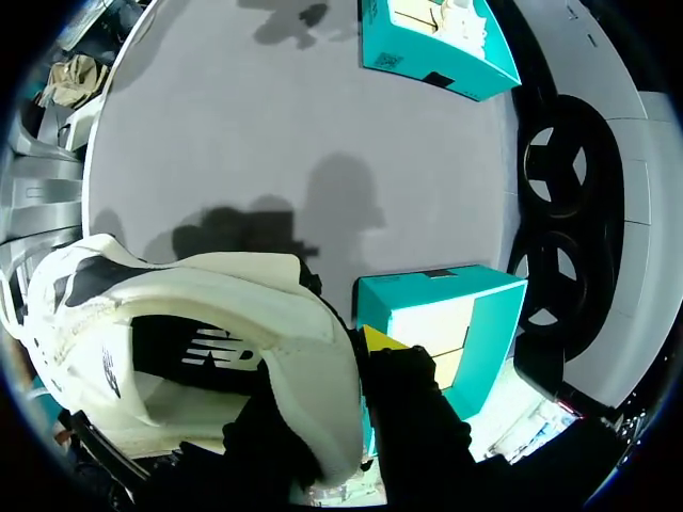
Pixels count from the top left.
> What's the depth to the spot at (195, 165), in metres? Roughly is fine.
The distance between the lens and the spot at (195, 165) is 0.30m.
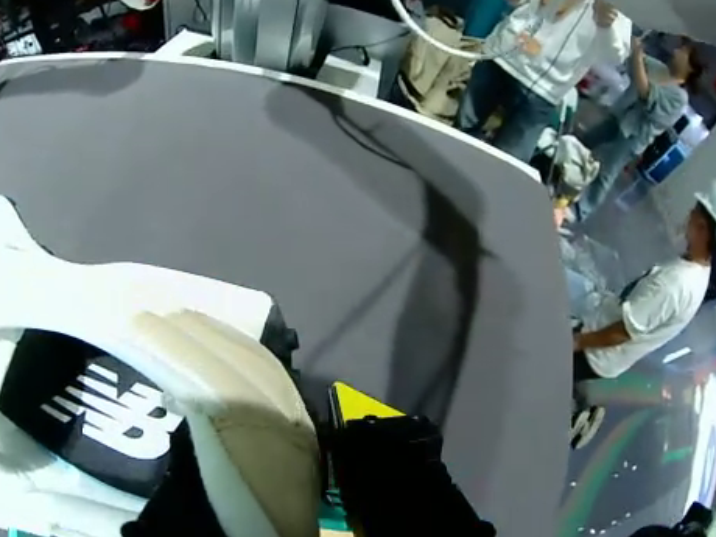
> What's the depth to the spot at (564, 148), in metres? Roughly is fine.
The distance between the lens and the spot at (564, 148) is 1.44m.
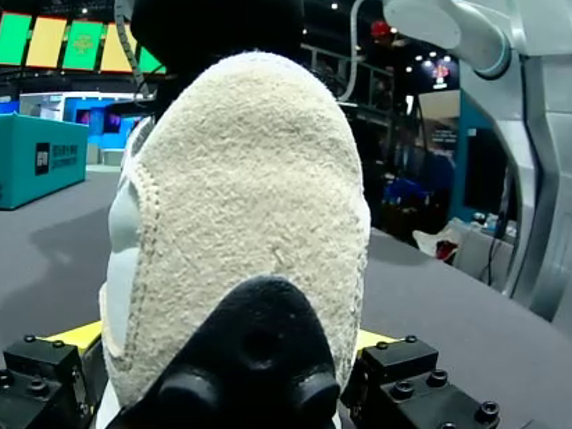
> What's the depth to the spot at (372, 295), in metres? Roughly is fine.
The distance between the lens and the spot at (372, 295) is 0.25m.
